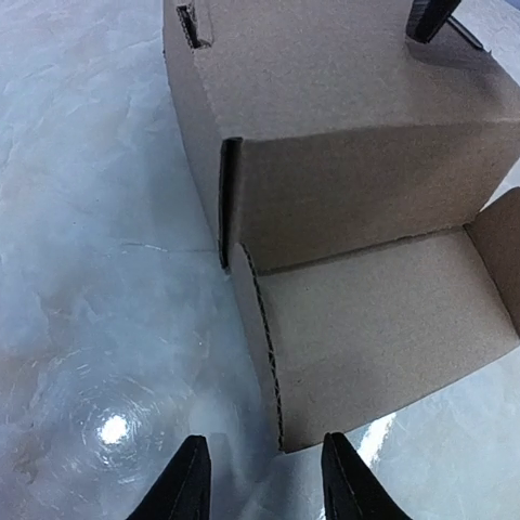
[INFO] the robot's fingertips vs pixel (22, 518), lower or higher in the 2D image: higher
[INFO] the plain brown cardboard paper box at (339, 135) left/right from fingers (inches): right: 0.7
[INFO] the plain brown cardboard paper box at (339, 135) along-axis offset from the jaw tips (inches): 0.9
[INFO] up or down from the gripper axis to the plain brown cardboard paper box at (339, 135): up
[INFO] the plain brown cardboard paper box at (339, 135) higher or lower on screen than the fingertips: higher
